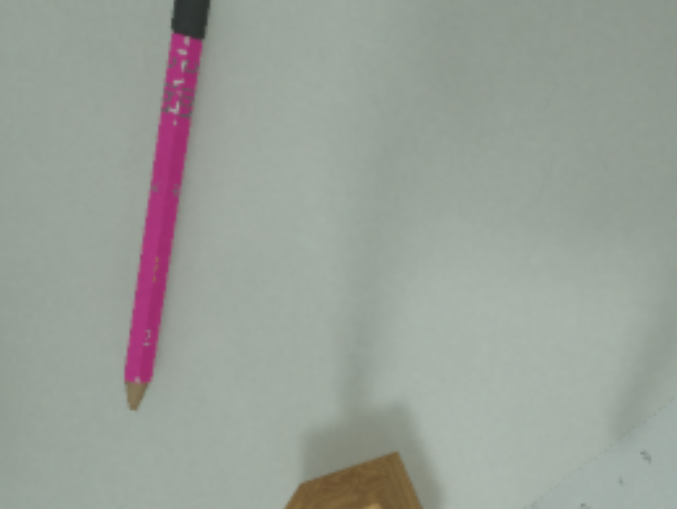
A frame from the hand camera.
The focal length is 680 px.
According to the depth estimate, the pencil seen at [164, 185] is 0.200 metres from the camera.
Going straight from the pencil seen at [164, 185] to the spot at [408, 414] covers 0.093 metres.
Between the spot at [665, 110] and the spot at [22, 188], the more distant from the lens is the spot at [22, 188].
